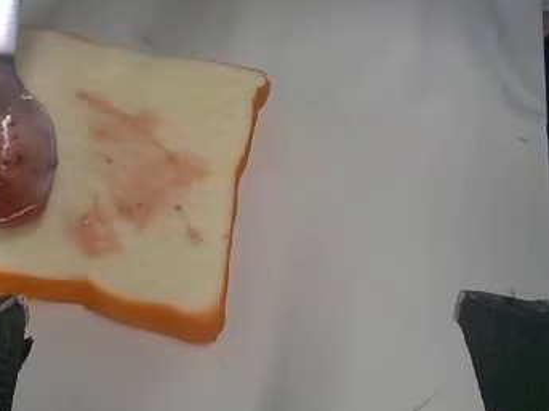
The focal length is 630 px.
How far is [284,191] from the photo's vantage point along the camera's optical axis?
0.222 metres

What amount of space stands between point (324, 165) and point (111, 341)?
0.101m

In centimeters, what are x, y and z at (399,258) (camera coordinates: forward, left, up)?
(21.3, -4.0, -1.8)

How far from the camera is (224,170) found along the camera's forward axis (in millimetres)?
204

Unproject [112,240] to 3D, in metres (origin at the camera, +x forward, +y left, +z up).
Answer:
(0.182, 0.047, -0.010)

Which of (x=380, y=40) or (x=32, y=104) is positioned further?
(x=380, y=40)

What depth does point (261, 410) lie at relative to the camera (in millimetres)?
171

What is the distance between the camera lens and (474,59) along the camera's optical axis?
28.9 centimetres

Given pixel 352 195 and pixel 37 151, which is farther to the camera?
pixel 352 195

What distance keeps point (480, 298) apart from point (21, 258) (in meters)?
0.126

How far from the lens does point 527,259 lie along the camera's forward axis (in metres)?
0.225

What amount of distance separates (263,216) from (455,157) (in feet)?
0.269

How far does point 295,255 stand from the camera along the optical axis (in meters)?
0.206

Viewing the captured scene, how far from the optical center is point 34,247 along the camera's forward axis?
0.177 metres

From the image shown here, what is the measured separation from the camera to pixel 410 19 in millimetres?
298

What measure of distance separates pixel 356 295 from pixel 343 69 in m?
0.106

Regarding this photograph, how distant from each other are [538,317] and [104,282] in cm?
11.8

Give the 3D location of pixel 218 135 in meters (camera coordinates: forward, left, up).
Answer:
(0.213, 0.019, 0.023)

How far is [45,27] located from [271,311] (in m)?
0.146

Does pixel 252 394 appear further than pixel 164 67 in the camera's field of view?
No

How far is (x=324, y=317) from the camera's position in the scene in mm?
194

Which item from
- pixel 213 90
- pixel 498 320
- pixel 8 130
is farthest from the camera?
pixel 213 90

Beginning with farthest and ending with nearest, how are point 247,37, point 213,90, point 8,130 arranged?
1. point 247,37
2. point 213,90
3. point 8,130
